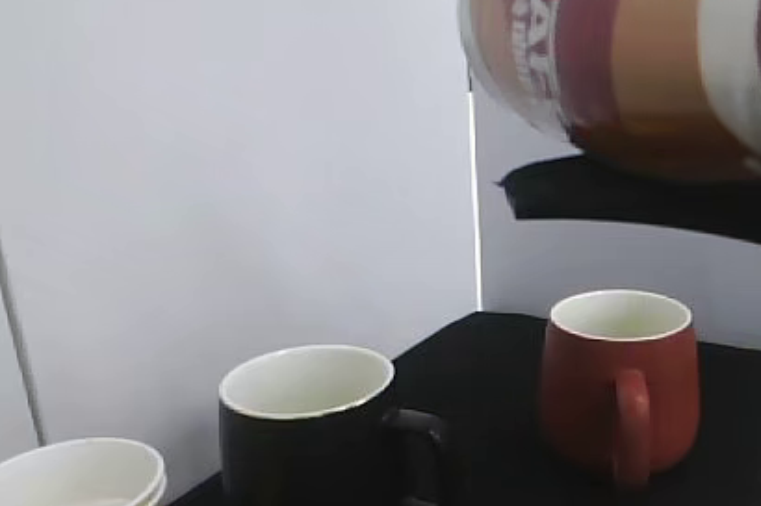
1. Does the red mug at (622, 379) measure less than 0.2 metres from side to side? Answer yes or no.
yes
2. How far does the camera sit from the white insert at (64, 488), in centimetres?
37.0 centimetres, roughly.
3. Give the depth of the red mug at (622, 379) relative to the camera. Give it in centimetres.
The depth is 46.0 centimetres.
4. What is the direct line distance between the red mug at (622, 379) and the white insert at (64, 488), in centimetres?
About 25.7 centimetres apart.
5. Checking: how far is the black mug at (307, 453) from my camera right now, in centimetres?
I'd estimate 39.4 centimetres.
